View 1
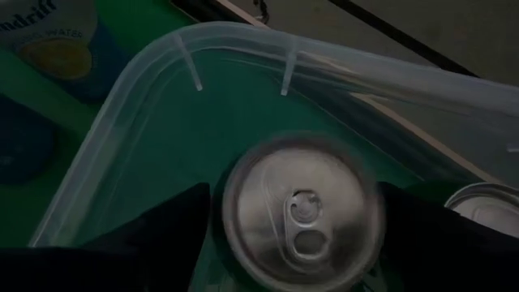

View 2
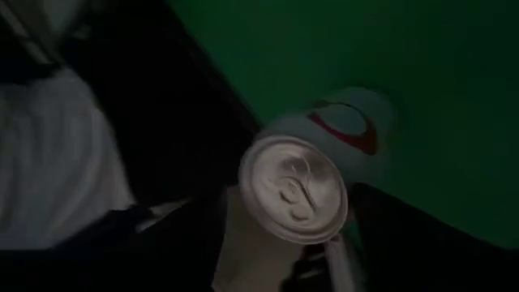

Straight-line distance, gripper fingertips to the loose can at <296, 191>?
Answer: 0.9 cm
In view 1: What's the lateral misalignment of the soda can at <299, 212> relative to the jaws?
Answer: right: 0.2 cm
